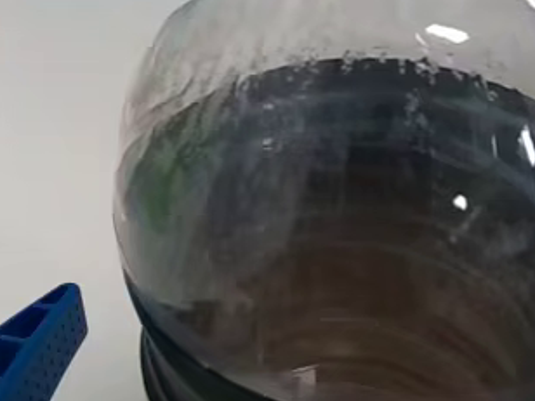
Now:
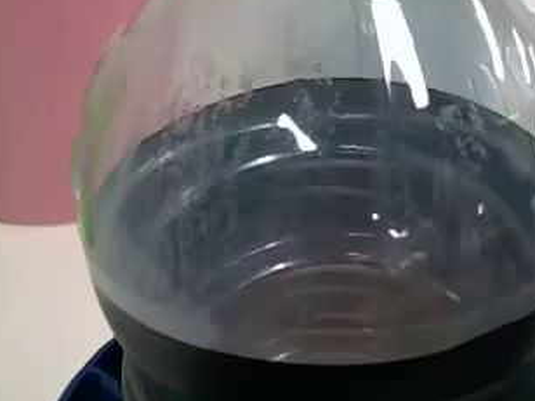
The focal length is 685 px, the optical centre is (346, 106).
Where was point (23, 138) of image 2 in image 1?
out of view
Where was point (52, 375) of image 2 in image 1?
out of view
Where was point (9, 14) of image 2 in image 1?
out of view
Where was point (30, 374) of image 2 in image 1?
out of view
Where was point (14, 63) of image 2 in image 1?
out of view
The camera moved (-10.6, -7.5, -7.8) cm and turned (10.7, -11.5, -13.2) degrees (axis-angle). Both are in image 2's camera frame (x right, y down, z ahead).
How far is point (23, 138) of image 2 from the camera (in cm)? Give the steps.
Same point in image 1: out of view, so can't triangulate
Depth ≈ 38.9 cm
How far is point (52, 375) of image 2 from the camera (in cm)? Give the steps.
Same point in image 1: out of view, so can't triangulate
Depth ≈ 31.6 cm
